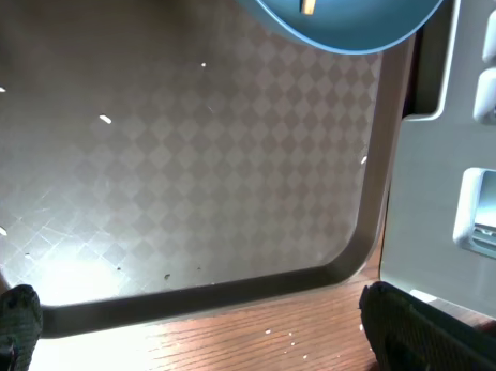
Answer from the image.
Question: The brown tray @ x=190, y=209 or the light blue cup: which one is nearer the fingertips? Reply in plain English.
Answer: Closest is the brown tray.

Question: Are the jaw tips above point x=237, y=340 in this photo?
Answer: Yes.

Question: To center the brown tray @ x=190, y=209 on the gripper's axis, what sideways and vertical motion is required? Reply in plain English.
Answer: It's 0.5 cm to the left and 4.7 cm down in the gripper's frame.

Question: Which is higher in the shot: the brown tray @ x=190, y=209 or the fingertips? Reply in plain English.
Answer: In the shot, the brown tray @ x=190, y=209 appears higher than the fingertips.

